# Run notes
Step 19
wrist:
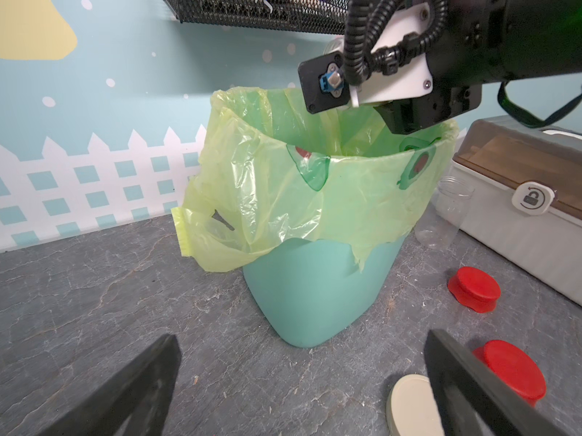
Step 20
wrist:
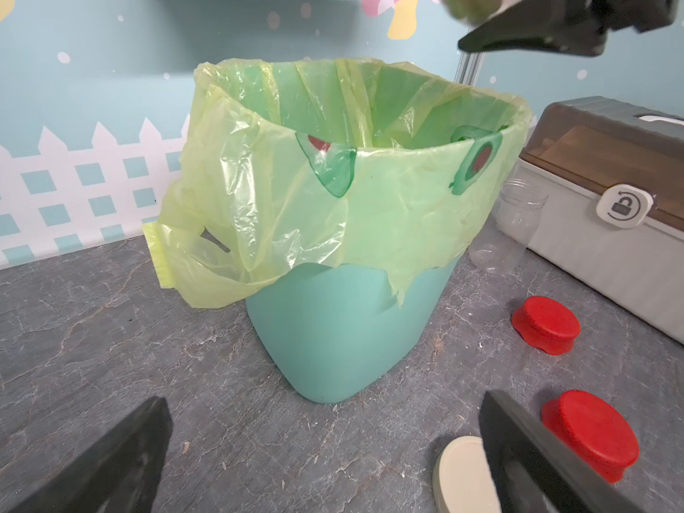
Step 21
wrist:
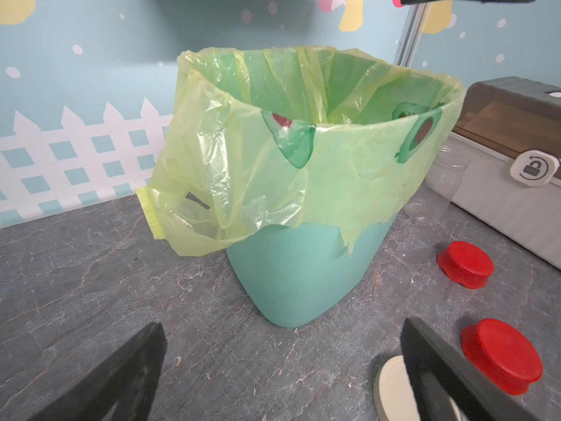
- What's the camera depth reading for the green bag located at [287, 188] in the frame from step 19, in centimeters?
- 16.4 cm
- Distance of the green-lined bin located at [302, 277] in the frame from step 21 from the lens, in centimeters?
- 21.4 cm
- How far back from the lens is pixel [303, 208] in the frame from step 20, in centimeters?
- 14.9 cm
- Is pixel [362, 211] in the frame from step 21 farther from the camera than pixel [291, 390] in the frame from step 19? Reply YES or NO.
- NO
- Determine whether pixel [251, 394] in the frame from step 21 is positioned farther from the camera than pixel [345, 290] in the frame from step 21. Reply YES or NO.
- NO
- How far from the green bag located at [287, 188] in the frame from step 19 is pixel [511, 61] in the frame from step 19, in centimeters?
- 14.7 cm
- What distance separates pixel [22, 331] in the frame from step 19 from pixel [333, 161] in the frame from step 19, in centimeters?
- 43.6 cm
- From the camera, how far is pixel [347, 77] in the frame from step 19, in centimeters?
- 14.8 cm
